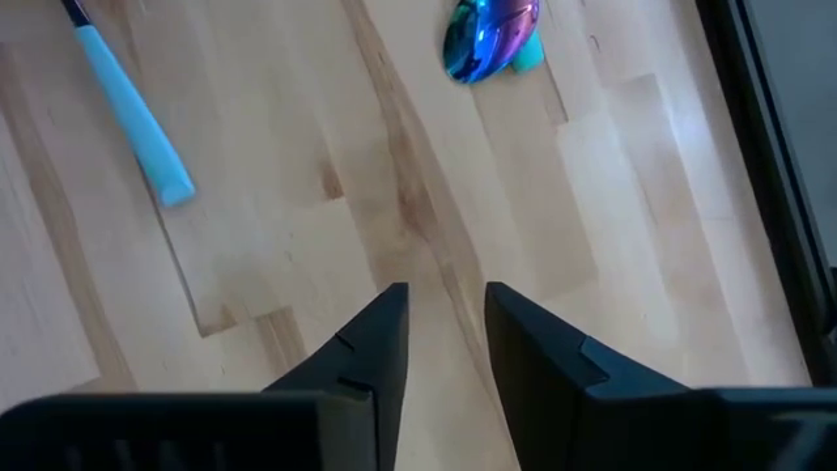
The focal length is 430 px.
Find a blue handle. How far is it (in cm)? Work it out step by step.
Pixel: (131, 118)
Edges: (93, 27), (180, 202)
Span in pixels = √((180 - 93)² + (202 - 27)²) = 195 px
Actual span ≈ 9.0 cm
Distance = focal length × actual span / span in pixels = 430 × 9.0 / 195 = 19.8 cm
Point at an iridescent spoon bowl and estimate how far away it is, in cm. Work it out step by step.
Pixel: (488, 37)
Edges: (444, 41), (540, 41)
Span in pixels = 540 - 444 = 96 px
Actual span ≈ 5.7 cm
Distance = focal length × actual span / span in pixels = 430 × 5.7 / 96 = 25.5 cm
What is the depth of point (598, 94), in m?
0.27
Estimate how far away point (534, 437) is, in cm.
7.7
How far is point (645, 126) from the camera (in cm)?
27.5
